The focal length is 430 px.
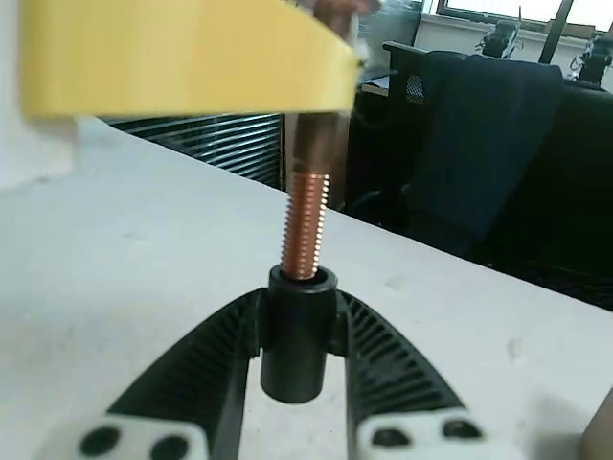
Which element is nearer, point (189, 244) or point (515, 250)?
point (189, 244)

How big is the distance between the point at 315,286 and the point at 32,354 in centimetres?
23.7

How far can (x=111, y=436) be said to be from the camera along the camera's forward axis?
0.074 m

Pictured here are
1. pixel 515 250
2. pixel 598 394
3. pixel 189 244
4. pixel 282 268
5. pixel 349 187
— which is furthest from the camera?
pixel 349 187

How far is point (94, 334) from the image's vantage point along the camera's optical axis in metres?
0.292

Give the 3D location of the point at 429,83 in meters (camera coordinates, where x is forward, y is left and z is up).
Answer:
(0.507, -0.133, 0.171)

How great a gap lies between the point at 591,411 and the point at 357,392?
288 millimetres

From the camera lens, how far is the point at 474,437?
78mm

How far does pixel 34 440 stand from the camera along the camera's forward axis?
22.3cm

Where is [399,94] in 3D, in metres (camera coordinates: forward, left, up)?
(0.597, -0.116, 0.187)

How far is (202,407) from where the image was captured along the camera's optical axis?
84mm

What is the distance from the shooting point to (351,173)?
1.469m

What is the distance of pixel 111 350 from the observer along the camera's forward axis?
28.3cm

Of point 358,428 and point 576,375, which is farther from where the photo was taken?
point 576,375

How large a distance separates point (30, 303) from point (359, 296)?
0.819 feet

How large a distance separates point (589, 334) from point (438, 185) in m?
0.206

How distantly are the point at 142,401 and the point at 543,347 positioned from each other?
0.347 metres

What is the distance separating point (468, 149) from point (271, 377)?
15.80 inches

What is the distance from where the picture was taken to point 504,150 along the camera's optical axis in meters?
0.454

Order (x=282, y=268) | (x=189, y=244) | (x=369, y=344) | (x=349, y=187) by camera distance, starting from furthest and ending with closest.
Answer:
(x=349, y=187) → (x=189, y=244) → (x=282, y=268) → (x=369, y=344)

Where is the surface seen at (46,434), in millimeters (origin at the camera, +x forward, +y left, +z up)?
(227, 142, -108)

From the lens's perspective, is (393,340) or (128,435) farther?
(393,340)

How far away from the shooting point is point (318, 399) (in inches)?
10.74
